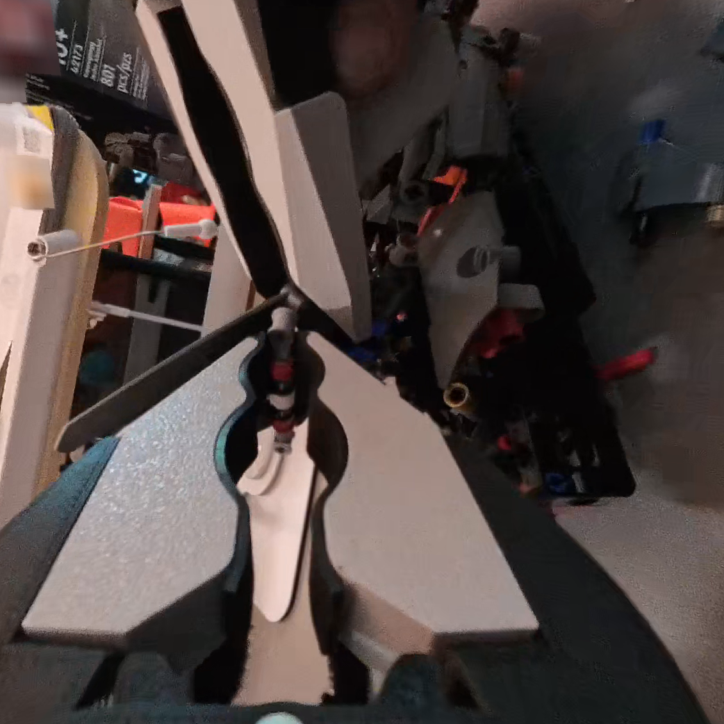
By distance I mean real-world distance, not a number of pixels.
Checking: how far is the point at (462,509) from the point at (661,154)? It's about 5.5 in.
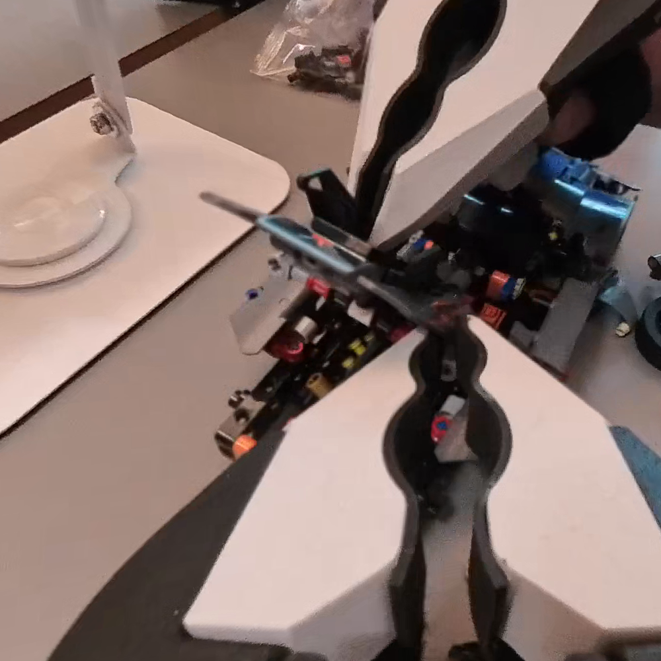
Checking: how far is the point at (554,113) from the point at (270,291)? It's about 3.9 in.
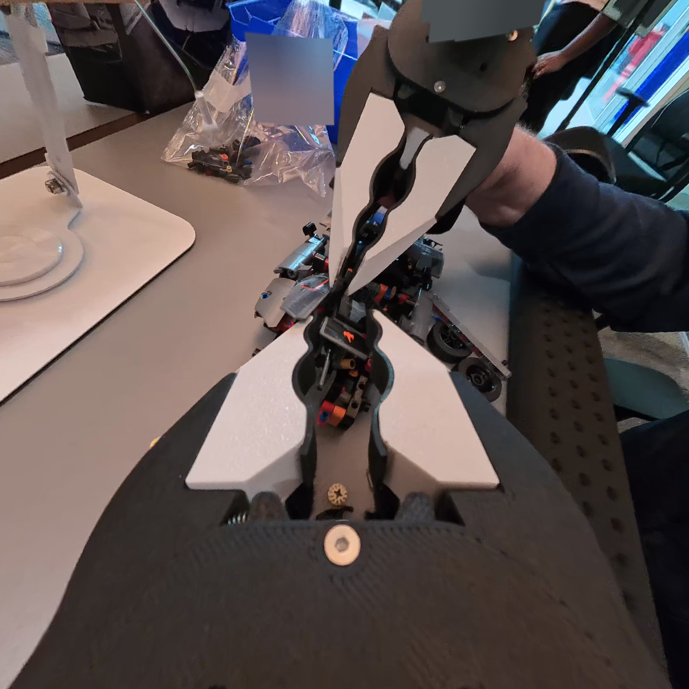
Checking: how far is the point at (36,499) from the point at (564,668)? It's about 9.1 in.
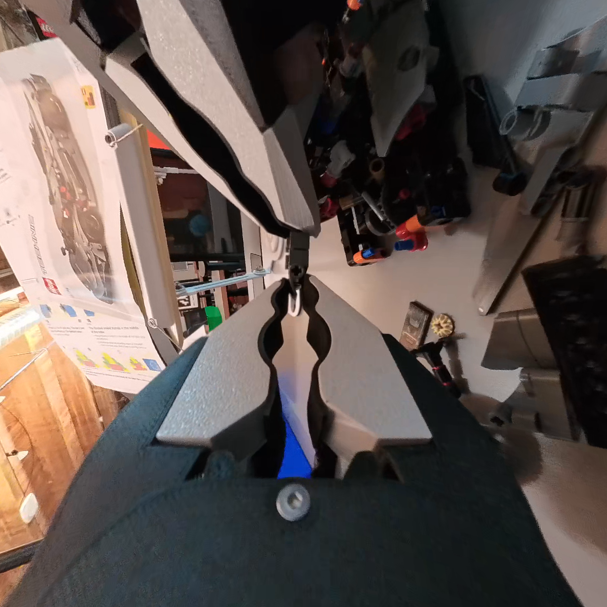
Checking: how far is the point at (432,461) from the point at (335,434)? It's about 0.9 in.
